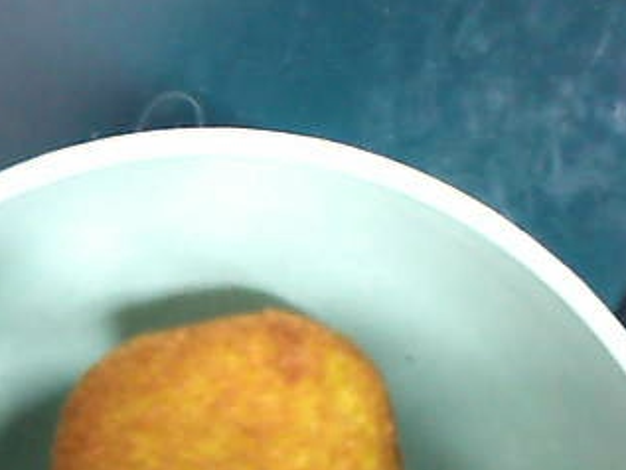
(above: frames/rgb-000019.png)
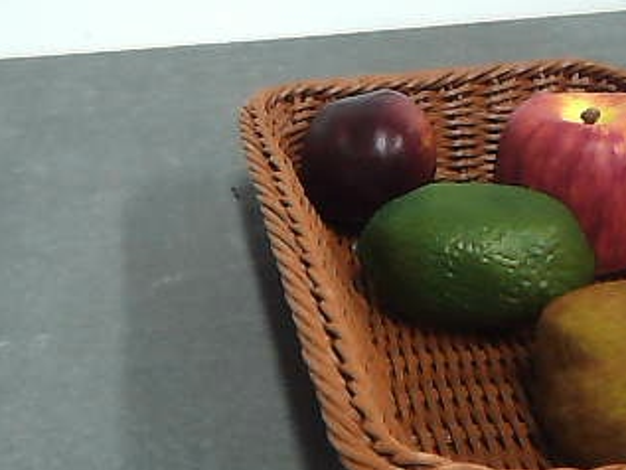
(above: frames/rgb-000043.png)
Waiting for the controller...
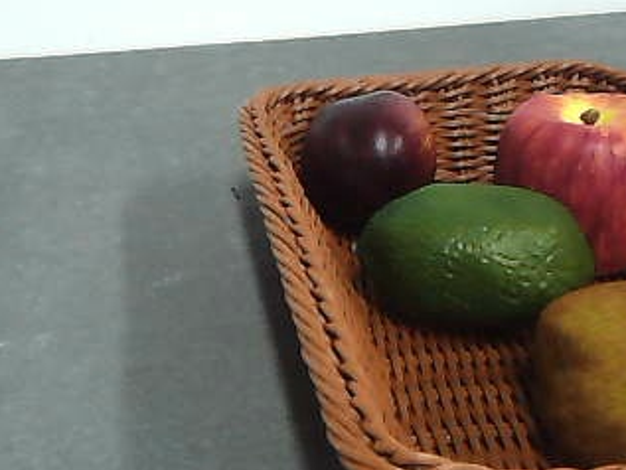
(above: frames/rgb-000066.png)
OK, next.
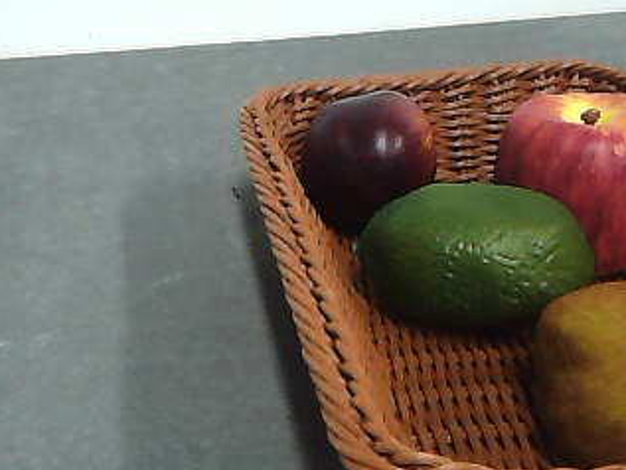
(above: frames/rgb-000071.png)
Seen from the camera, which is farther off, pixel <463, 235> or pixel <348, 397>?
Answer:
pixel <463, 235>
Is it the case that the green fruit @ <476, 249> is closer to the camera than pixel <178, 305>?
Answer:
yes
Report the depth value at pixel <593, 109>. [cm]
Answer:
around 37.5 centimetres
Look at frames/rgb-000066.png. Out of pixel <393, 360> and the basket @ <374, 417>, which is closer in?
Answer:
the basket @ <374, 417>
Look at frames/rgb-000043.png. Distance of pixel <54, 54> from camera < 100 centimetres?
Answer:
yes
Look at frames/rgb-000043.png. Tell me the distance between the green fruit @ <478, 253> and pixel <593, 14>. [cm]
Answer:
around 51.8 centimetres
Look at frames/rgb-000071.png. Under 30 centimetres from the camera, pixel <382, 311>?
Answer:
no
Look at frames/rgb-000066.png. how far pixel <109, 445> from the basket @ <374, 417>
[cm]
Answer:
around 12.2 centimetres
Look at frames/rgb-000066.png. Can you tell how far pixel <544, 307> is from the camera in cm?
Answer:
around 32.5 centimetres
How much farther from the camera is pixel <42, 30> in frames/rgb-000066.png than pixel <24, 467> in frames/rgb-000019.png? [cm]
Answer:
53.8 centimetres
